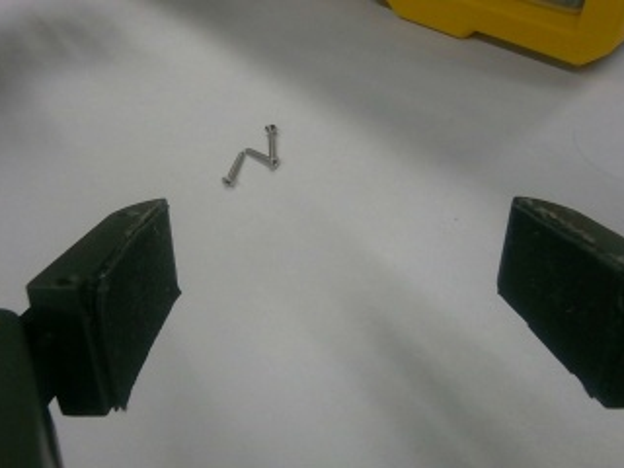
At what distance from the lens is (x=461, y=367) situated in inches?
5.78

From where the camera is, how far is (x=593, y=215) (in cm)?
16.8

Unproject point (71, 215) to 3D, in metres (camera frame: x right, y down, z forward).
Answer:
(-0.136, -0.010, 0.237)

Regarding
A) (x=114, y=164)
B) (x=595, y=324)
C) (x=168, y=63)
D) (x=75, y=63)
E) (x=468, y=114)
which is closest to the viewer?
(x=595, y=324)

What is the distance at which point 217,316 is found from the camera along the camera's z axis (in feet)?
0.589

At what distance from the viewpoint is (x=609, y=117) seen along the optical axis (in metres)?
0.192

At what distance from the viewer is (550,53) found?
21.1cm

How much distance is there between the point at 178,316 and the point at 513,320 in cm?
13.4

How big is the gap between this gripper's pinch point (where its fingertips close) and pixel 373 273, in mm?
65

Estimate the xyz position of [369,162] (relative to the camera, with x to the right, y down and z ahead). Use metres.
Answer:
(0.028, -0.035, 0.209)

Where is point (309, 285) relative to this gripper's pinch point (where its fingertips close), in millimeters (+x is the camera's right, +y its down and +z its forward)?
(-9, 15, 66)

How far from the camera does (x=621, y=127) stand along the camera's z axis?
18.8cm

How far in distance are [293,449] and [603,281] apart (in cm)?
11.2

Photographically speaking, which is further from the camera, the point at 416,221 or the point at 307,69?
the point at 307,69

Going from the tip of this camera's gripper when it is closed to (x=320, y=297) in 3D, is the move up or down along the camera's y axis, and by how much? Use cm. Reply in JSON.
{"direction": "down", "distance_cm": 2.0}

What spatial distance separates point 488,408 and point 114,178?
0.223 meters

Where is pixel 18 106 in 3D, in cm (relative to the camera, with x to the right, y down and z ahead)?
(-22.3, -9.7, 31.7)

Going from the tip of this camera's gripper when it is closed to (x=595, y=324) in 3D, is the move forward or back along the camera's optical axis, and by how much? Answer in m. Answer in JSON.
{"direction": "back", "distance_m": 0.039}

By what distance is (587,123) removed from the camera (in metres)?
0.193

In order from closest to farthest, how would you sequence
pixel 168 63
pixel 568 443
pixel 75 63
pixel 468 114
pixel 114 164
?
pixel 568 443, pixel 468 114, pixel 114 164, pixel 168 63, pixel 75 63

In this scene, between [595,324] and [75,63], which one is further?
[75,63]

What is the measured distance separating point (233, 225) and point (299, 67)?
122 millimetres

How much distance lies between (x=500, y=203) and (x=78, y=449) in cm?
19.6

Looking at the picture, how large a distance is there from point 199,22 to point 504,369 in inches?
12.64

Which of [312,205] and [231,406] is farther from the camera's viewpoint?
[312,205]

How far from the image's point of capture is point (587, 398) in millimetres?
133

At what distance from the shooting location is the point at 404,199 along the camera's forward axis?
0.630ft
